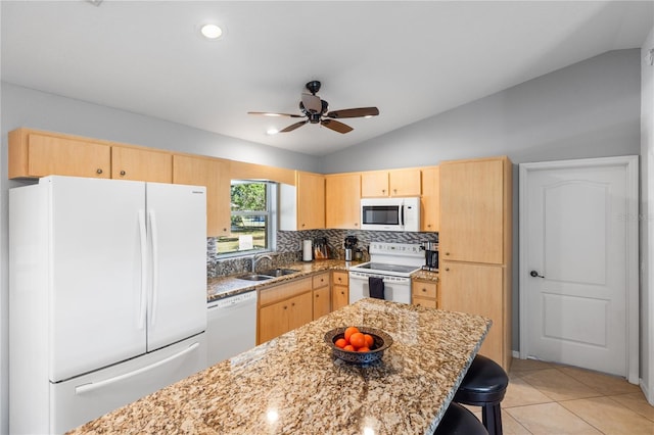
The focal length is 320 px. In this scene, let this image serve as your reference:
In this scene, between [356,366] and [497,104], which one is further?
[497,104]

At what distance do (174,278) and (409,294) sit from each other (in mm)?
2494

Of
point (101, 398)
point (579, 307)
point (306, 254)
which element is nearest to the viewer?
point (101, 398)

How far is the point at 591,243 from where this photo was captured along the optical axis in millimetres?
3326

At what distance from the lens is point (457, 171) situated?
3.37 m

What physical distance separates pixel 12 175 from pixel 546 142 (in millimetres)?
4643

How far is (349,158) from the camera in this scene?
486cm

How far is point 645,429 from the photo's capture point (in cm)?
242

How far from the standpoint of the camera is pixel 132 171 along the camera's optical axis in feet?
8.33

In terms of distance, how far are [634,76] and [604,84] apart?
22cm

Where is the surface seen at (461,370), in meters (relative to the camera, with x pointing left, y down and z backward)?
(-0.57, 0.65, -1.37)

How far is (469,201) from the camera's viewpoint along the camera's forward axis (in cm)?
331

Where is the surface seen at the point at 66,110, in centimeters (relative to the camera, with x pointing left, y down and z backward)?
(198, -81, -247)

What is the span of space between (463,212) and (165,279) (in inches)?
110

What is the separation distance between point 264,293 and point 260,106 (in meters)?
1.87

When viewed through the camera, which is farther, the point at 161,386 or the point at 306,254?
the point at 306,254

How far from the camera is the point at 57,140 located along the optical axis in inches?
85.2

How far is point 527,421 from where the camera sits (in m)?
2.53

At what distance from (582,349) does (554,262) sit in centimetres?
92

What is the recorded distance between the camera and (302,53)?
2406 mm

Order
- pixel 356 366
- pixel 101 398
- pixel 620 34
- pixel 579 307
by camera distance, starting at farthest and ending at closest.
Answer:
pixel 579 307 → pixel 620 34 → pixel 101 398 → pixel 356 366

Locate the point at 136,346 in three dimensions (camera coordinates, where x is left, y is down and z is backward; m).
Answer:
(1.22, 0.83, -2.08)

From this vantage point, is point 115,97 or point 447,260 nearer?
point 115,97
